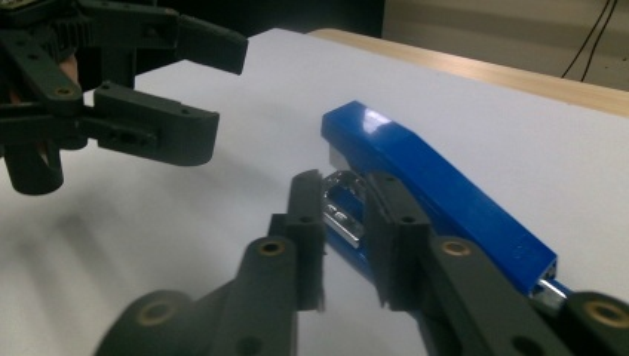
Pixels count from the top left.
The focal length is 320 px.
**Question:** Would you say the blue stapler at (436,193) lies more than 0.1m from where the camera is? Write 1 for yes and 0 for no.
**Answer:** 1

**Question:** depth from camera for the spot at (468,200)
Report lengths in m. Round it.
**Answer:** 0.12

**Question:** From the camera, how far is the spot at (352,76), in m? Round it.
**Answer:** 0.33

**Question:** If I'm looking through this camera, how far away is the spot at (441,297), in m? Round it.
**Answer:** 0.06

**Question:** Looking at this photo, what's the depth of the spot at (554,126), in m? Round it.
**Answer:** 0.23

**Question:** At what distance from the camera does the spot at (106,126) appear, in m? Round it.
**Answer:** 0.11

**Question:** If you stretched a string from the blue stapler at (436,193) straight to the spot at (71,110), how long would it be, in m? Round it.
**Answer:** 0.13

